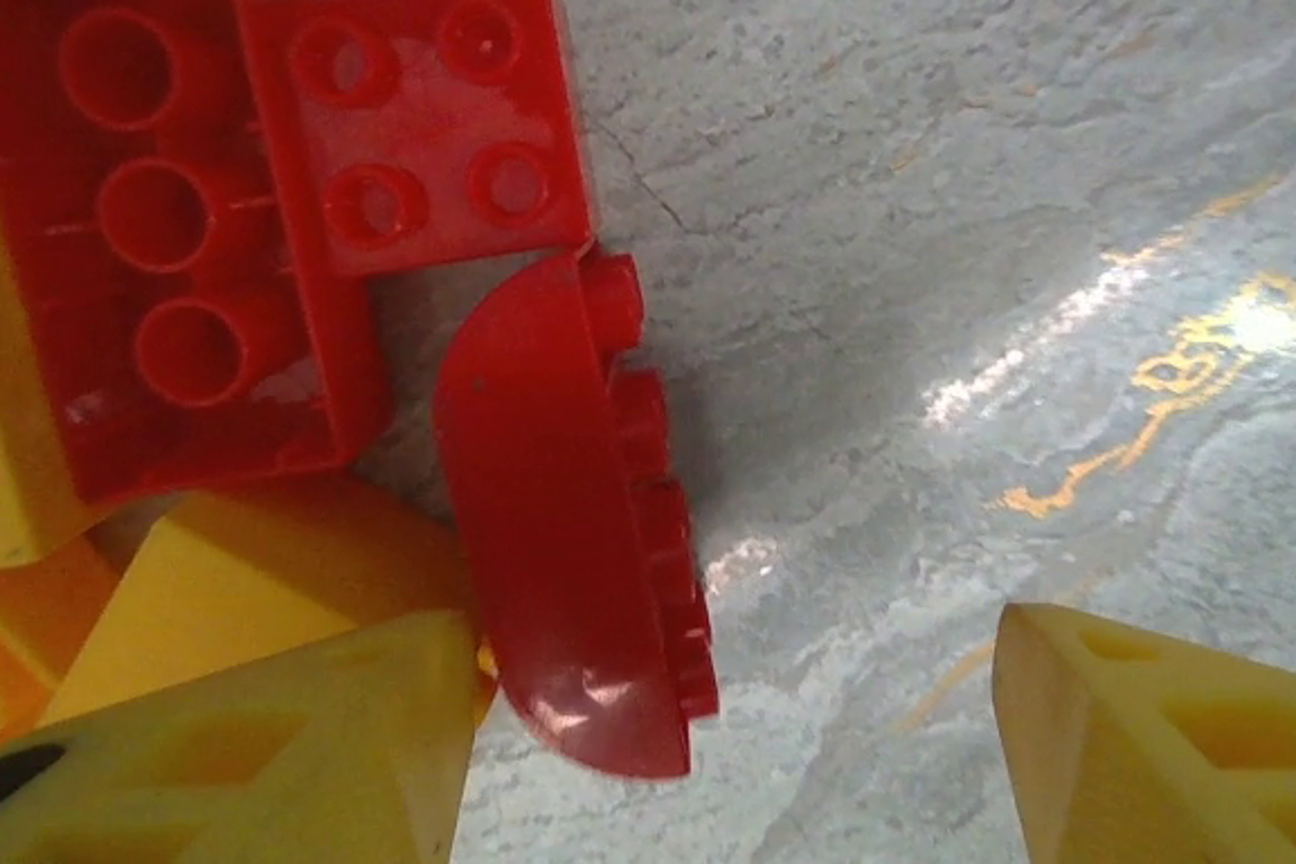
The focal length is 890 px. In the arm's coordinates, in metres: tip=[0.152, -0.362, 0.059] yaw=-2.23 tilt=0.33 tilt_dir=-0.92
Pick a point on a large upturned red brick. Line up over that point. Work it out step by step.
Large upturned red brick: at (169, 280)
Spot straight below the gripper: (709, 527)
Error right in the image ≈ -0.066 m
Error up in the image ≈ 0.038 m
Image right, in the arm's axes = (cos(yaw), sin(yaw)) = (cos(-2.23), sin(-2.23)) = (-0.612, -0.790)
Image up, in the arm's axes = (-sin(yaw), cos(yaw)) = (0.790, -0.612)
Move = error right × image right + error up × image up = -0.066 × (-0.612, -0.790) + 0.038 × (0.790, -0.612) = (0.070, 0.029) m
Target = tip + move = (0.152, -0.362) + (0.070, 0.029) = (0.222, -0.333) m
Distance to move = √(0.070² + 0.029²) = 0.076 m
Lined up already (within 0.02 m)? 0.076 ≥ 0.02, so no
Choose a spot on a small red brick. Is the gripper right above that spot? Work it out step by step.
Small red brick: at (428, 122)
Spot straight below the gripper: (709, 527)
Error right in the image ≈ -0.033 m
Error up in the image ≈ 0.057 m
Image right, in the arm's axes = (cos(yaw), sin(yaw)) = (cos(-2.23), sin(-2.23)) = (-0.612, -0.790)
Image up, in the arm's axes = (-sin(yaw), cos(yaw)) = (0.790, -0.612)
Move = error right × image right + error up × image up = -0.033 × (-0.612, -0.790) + 0.057 × (0.790, -0.612) = (0.065, -0.009) m
Target = tip + move = (0.152, -0.362) + (0.065, -0.009) = (0.217, -0.371) m
Distance to move = √(0.065² + (-0.009)²) = 0.066 m
Lined up (within 0.02 m)? 0.066 ≥ 0.02, so no
